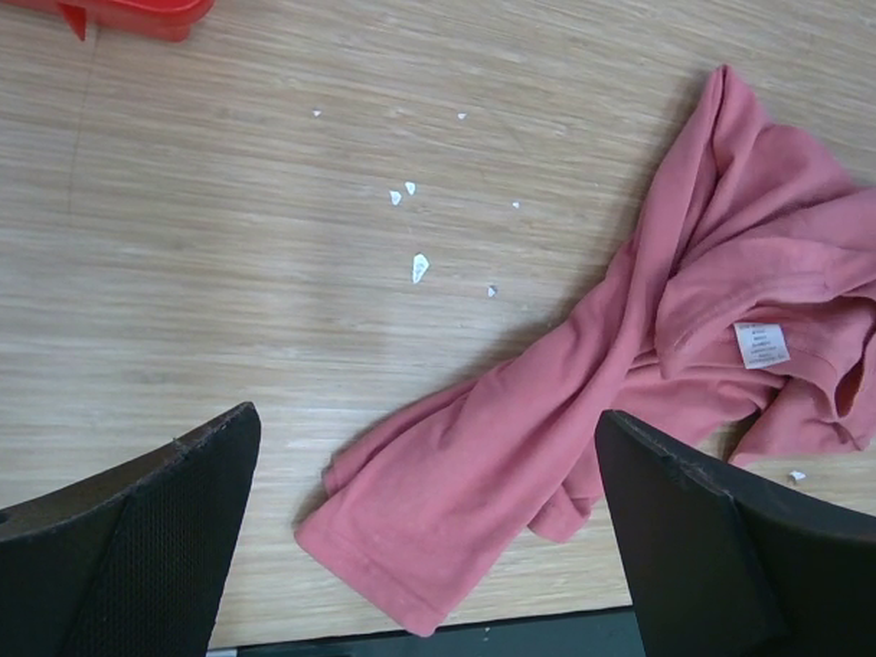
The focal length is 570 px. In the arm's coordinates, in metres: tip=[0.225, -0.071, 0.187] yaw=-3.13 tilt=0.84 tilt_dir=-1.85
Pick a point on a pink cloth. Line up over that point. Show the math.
Pink cloth: at (755, 231)
Where the gripper would land: (338, 356)
Error right in the picture: about 0.248 m
Error up in the picture: about 0.074 m
Picture right, in the arm's axes = (cos(yaw), sin(yaw)) = (cos(-3.13), sin(-3.13)) = (-1.000, -0.012)
Picture up, in the arm's axes = (-sin(yaw), cos(yaw)) = (0.012, -1.000)
Move = error right * picture right + error up * picture up = 0.248 * (-1.000, -0.012) + 0.074 * (0.012, -1.000) = (-0.247, -0.077) m
Target = tip + move = (0.225, -0.071) + (-0.247, -0.077) = (-0.022, -0.148) m
Distance to move = sqrt((-0.247)^2 + (-0.077)^2) = 0.259 m
Already lined up (within 0.02 m)? 0.259 >= 0.02, so no
